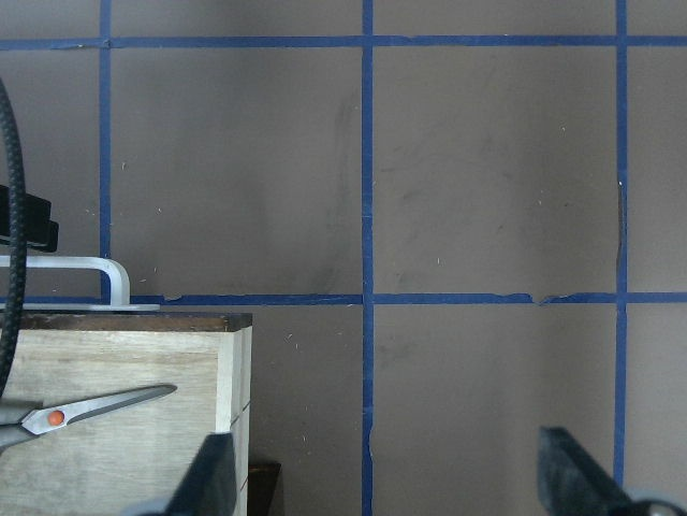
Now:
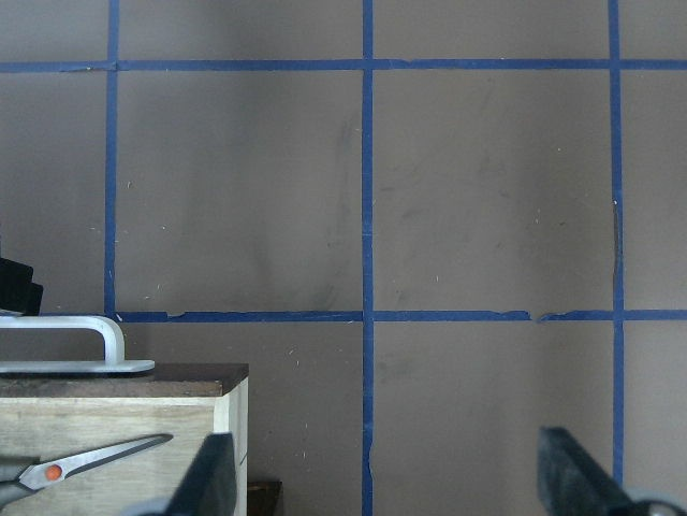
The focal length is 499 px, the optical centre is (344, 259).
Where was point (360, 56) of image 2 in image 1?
[359, 32]
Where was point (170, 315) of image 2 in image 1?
[167, 298]
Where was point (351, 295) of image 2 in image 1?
[351, 278]
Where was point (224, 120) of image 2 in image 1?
[220, 99]
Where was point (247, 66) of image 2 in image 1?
[243, 42]
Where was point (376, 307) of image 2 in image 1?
[376, 290]
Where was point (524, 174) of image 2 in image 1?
[527, 154]
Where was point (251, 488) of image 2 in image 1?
[251, 470]
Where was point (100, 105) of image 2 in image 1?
[92, 84]
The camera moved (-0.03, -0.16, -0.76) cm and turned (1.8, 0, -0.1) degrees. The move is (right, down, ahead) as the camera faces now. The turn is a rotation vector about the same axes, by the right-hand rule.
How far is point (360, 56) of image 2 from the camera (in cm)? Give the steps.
In image 1: (359, 32)
Lens distortion: small
Corrected for the turn = (359, 32) rotated by (-1.8, 0, 0.1) degrees = (359, 51)
Parallax in y = 51 − 56 = -5 px, too small to triangulate
Depth by eye ≈ 47.4 cm
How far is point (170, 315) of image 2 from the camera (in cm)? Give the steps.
In image 1: (167, 298)
Lens distortion: small
Corrected for the turn = (167, 298) rotated by (-1.8, 0, 0.1) degrees = (166, 314)
Parallax in x = 166 − 170 = -4 px, too small to triangulate
Depth by eye ≈ 47.2 cm
